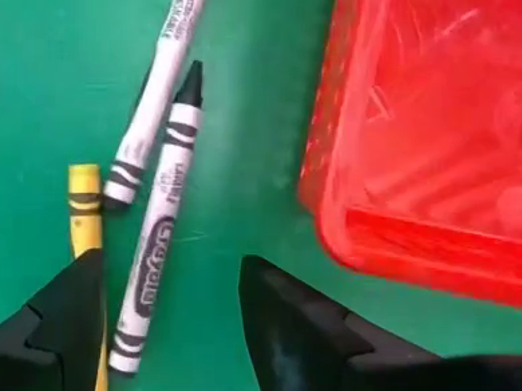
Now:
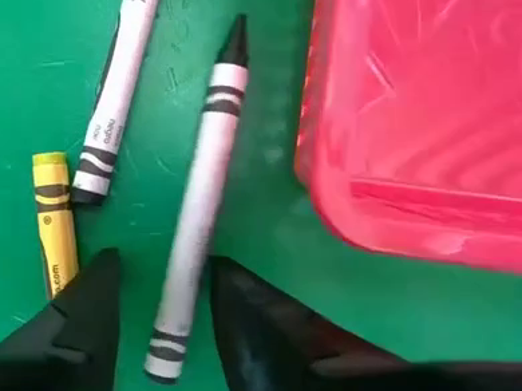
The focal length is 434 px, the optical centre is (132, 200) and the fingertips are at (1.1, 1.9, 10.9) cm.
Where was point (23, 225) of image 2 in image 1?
[56, 225]
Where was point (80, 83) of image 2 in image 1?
[120, 104]
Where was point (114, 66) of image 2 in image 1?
[147, 93]
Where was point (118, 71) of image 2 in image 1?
[150, 98]
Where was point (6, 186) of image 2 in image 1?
[44, 190]
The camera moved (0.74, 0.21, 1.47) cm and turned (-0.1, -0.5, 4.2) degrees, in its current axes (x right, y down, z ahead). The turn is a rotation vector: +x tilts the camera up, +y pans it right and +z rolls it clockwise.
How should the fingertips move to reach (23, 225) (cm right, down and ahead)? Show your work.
Match in image 1: (56, 225)
Lens distortion: small
Without the rotation = (56, 225) rotated by (0.1, 0.5, -4.2) degrees = (62, 230)
Parallax in x = 62 − 23 = 39 px
Pixels from centre = 62 − 132 = -70 px
Depth = (focal length × move right − pixels from centre × move ahead) / parallax = (434 × 0.74 − (-70) × 1.47) / 39 = (321.16 − (-102.9)) / 39 = 424.06 / 39 = 10.9 cm
Right of the camera = (x − centre x) × depth / focal length = (23 − 132) × 10.9 / 434 = -2.7 cm
Down from the camera = (y − centre y) × depth / focal length = (225 − 200) × 10.9 / 434 = 0.6 cm
Offset = (right, down, depth) − fingertips = (-2.7, 0.6, 10.9) − (1.1, 1.9, 10.9) = (-3.8, -1.3, 0.0) cm
Would the fingertips close on that exact spot? maybe
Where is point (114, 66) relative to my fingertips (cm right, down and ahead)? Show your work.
Match in image 1: (147, 93)
Lens distortion: small
Without the rotation = (147, 93) rotated by (0.1, 0.5, -4.2) degrees = (143, 91)
Parallax in x = 143 − 114 = 29 px
Pixels from centre = 143 − 132 = 11 px
Depth = (focal length × move right − pixels from centre × move ahead) / parallax = (434 × 0.74 − 11 × 1.47) / 29 = (321.16 − 16.17) / 29 = 304.99 / 29 = 10.5 cm
Right of the camera = (x − centre x) × depth / focal length = (114 − 132) × 10.5 / 434 = -0.4 cm
Down from the camera = (y − centre y) × depth / focal length = (66 − 200) × 10.5 / 434 = -3.2 cm
Offset = (right, down, depth) − fingertips = (-0.4, -3.2, 10.5) − (1.1, 1.9, 10.9) = (-1.5, -5.1, -0.4) cm
Would the fingertips close on that exact spot? no
